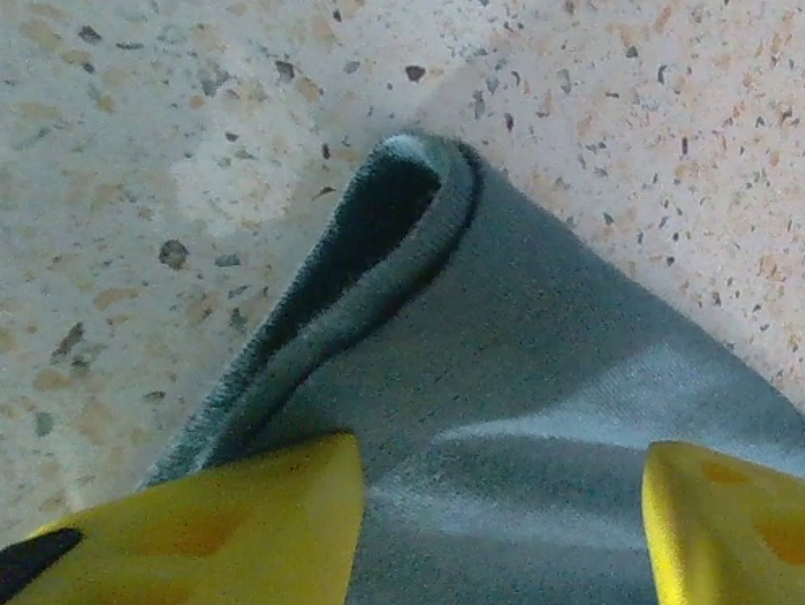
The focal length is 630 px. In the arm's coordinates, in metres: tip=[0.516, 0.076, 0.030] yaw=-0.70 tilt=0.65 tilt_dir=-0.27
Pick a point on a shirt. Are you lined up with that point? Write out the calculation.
Shirt: at (508, 355)
Going straight down, the gripper lands at: (455, 434)
Error right in the picture: about 0.010 m
Error up in the picture: about 0.012 m
Picture right, in the arm's axes = (cos(yaw), sin(yaw)) = (cos(-0.70), sin(-0.70)) = (0.765, -0.644)
Picture up, in the arm's axes = (-sin(yaw), cos(yaw)) = (0.644, 0.765)
Move = error right * picture right + error up * picture up = 0.010 * (0.765, -0.644) + 0.012 * (0.644, 0.765) = (0.015, 0.003) m
Target = tip + move = (0.516, 0.076) + (0.015, 0.003) = (0.531, 0.079) m
Distance to move = sqrt(0.015^2 + 0.003^2) = 0.015 m
Lined up (within 0.02 m)? 0.015 < 0.02, so yes
